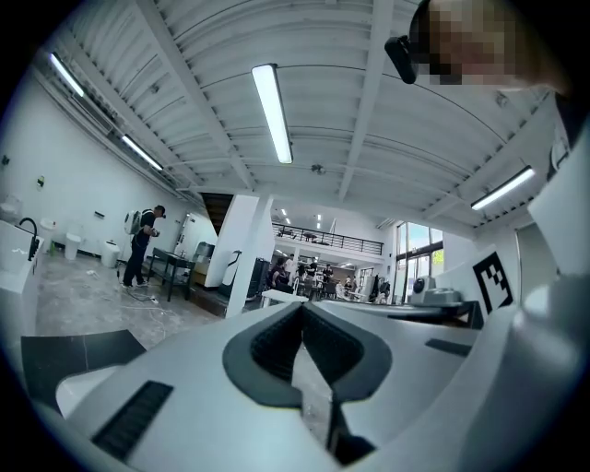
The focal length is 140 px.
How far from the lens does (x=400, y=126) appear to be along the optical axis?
1088 millimetres

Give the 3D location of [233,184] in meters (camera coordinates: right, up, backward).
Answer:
(-1.458, 1.159, -2.947)

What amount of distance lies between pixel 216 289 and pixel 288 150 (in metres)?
3.06

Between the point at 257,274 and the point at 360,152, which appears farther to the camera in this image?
the point at 257,274

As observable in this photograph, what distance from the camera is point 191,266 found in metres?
2.41

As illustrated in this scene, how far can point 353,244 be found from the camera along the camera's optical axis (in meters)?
5.04

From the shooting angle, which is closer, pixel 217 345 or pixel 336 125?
pixel 217 345

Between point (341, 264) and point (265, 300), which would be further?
point (341, 264)

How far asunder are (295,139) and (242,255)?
6.934 ft

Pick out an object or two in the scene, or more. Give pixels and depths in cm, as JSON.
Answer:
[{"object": "white pillar", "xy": [251, 251], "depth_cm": 249.9}]

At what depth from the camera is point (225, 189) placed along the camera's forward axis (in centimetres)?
300.5

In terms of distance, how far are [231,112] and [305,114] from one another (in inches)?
37.97

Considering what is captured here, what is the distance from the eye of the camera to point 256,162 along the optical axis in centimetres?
231.0

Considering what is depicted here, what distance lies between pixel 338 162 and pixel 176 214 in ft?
16.25

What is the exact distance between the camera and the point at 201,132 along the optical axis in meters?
1.68

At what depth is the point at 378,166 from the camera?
5.725 feet

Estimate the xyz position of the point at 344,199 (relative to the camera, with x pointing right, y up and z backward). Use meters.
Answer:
(0.932, 0.699, -2.618)

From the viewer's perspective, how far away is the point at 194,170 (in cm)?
275.6
